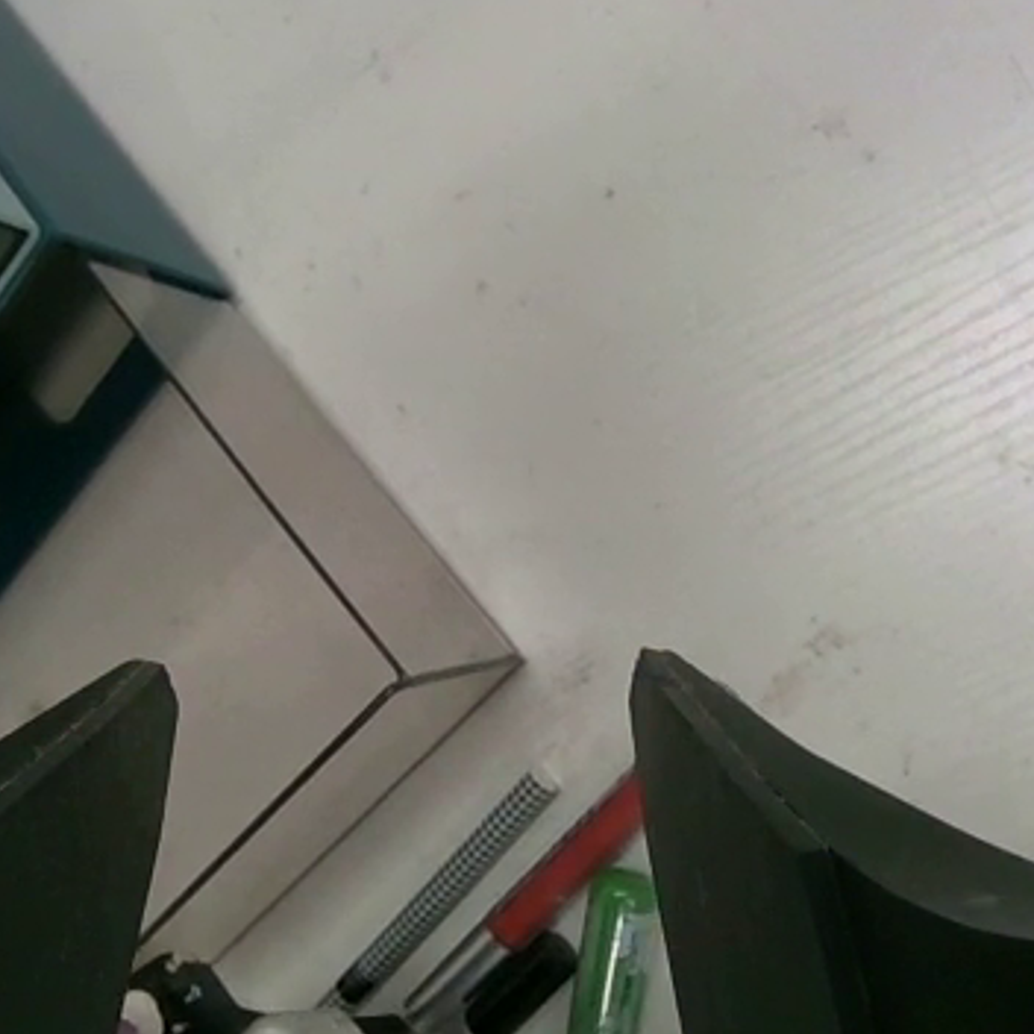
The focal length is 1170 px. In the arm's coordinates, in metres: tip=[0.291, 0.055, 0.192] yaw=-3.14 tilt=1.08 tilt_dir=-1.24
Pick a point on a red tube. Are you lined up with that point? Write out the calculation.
Red tube: pixel (568, 862)
Spot straight below the gripper: (771, 671)
Gap right in the image ≈ -0.053 m
Gap up in the image ≈ -0.050 m
Image right, in the arm's axes = (cos(yaw), sin(yaw)) = (cos(-3.14), sin(-3.14)) = (-1.000, -0.002)
Image up, in the arm's axes = (-sin(yaw), cos(yaw)) = (0.002, -1.000)
Move = gap right × image right + gap up × image up = -0.053 × (-1.000, -0.002) + (-0.050) × (0.002, -1.000) = (0.053, 0.050) m
Goal = tip + move = (0.291, 0.055) + (0.053, 0.050) = (0.344, 0.105) m
Distance to move = √(0.053² + 0.050²) = 0.073 m
Lined up (within 0.02 m)? 0.073 ≥ 0.02, so no
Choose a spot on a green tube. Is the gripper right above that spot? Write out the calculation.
Green tube: pixel (603, 1009)
Spot straight below the gripper: (771, 671)
Gap right in the image ≈ -0.043 m
Gap up in the image ≈ -0.085 m
Image right, in the arm's axes = (cos(yaw), sin(yaw)) = (cos(-3.14), sin(-3.14)) = (-1.000, -0.002)
Image up, in the arm's axes = (-sin(yaw), cos(yaw)) = (0.002, -1.000)
Move = gap right × image right + gap up × image up = -0.043 × (-1.000, -0.002) + (-0.085) × (0.002, -1.000) = (0.043, 0.085) m
Goal = tip + move = (0.291, 0.055) + (0.043, 0.085) = (0.334, 0.140) m
Distance to move = √(0.043² + 0.085²) = 0.095 m
Lined up (within 0.02 m)? 0.095 ≥ 0.02, so no
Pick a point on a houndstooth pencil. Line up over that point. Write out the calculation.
Houndstooth pencil: pixel (450, 891)
Spot straight below the gripper: (771, 671)
Gap right in the image ≈ -0.093 m
Gap up in the image ≈ -0.062 m
Image right, in the arm's axes = (cos(yaw), sin(yaw)) = (cos(-3.14), sin(-3.14)) = (-1.000, -0.002)
Image up, in the arm's axes = (-sin(yaw), cos(yaw)) = (0.002, -1.000)
Move = gap right × image right + gap up × image up = -0.093 × (-1.000, -0.002) + (-0.062) × (0.002, -1.000) = (0.093, 0.062) m
Goal = tip + move = (0.291, 0.055) + (0.093, 0.062) = (0.384, 0.117) m
Distance to move = √(0.093² + 0.062²) = 0.112 m
Lined up before the move (within 0.02 m)? 0.112 ≥ 0.02, so no
